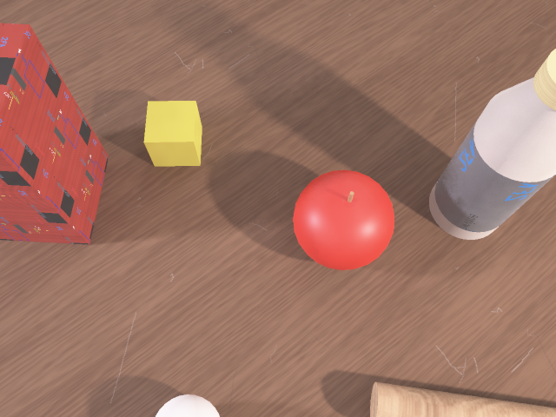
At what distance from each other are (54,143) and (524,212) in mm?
319

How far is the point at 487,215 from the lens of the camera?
1.040 feet

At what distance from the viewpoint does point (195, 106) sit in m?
0.359

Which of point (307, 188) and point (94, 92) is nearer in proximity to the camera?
point (307, 188)

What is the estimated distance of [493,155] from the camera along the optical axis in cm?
27.0

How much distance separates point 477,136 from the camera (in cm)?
28.0

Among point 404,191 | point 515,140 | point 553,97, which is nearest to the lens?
point 553,97

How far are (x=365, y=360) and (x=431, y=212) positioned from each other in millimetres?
117

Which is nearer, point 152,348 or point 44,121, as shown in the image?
point 44,121

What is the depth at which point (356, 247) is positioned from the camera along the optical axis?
11.84 inches

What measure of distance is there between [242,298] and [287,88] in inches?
6.92

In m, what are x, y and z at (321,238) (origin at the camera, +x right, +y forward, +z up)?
(0.026, 0.303, -0.018)

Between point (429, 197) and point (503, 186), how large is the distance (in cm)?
8.7

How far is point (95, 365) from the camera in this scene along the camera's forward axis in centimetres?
32.0

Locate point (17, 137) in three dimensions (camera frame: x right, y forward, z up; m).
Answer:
(-0.130, 0.251, 0.035)

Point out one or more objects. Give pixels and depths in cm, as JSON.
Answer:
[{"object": "cube", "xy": [173, 133], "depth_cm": 35.0}]

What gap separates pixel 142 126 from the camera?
392 millimetres

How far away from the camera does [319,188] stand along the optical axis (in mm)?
311
